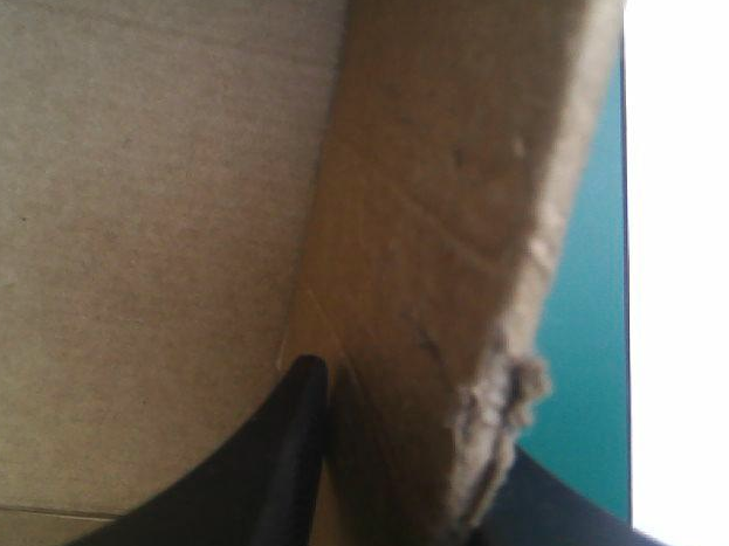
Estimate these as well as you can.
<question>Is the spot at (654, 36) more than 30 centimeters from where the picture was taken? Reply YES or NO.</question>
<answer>NO</answer>
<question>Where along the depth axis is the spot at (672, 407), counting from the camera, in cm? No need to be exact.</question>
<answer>22 centimeters</answer>
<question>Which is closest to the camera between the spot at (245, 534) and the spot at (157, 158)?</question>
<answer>the spot at (245, 534)</answer>
